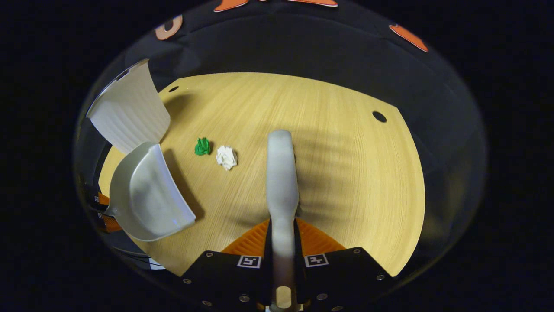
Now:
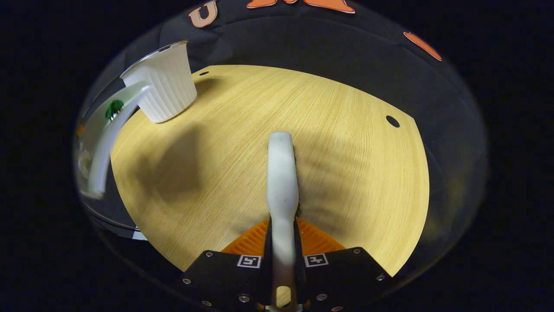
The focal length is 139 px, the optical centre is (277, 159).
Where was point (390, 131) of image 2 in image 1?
[379, 128]
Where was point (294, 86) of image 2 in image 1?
[275, 92]
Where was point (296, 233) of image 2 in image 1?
on the gripper
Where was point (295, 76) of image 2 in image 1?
[273, 80]
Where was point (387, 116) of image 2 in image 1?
[373, 112]
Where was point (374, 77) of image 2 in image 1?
[356, 72]
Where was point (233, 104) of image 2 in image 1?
[213, 125]
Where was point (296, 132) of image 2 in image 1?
hidden
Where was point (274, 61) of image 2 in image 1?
[247, 66]
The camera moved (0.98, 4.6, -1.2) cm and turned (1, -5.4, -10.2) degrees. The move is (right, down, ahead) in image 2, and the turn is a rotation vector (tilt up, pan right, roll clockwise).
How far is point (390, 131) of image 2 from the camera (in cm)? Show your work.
Match in image 1: (379, 128)
Lens distortion: too large to triangulate
Depth ≈ 25.1 cm
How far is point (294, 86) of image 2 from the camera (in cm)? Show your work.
Match in image 1: (275, 92)
Lens distortion: too large to triangulate
Depth ≈ 33.4 cm
